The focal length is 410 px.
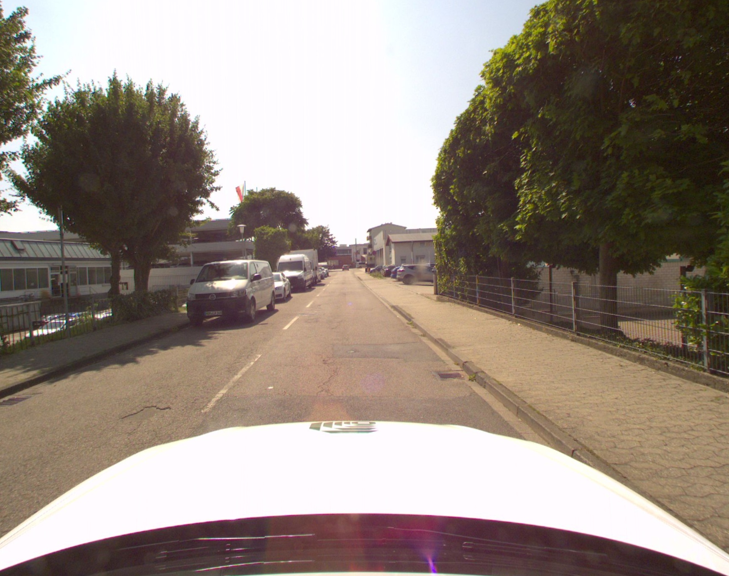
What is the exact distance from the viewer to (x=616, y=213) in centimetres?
622

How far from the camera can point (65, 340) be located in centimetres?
910

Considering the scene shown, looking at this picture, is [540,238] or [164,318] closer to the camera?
[540,238]

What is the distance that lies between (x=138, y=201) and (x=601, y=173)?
11.8 metres

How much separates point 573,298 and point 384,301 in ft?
37.0

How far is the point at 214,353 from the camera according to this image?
750cm

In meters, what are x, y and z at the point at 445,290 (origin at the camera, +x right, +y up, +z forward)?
(3.08, -0.06, 16.06)

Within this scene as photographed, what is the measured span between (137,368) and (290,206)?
150 ft

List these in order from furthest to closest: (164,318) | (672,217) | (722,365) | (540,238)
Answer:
1. (164,318)
2. (540,238)
3. (672,217)
4. (722,365)

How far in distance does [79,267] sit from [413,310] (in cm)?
4339

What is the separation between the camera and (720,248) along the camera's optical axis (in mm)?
4618

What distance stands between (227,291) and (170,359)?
14.4 feet

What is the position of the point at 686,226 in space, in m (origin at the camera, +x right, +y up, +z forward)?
(4.16, 0.81, 5.56)

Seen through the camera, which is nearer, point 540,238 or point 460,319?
point 540,238

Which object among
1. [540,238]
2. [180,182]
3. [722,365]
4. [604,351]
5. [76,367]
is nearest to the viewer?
[722,365]

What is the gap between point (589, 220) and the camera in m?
6.97

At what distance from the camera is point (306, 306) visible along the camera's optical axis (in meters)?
16.6

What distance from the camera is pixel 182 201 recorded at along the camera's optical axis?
1405 centimetres

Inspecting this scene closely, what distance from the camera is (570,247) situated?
901 cm

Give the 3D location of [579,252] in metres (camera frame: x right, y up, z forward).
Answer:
(4.75, 0.80, 9.39)

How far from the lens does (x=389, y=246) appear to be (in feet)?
260

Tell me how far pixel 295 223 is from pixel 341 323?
39902 mm
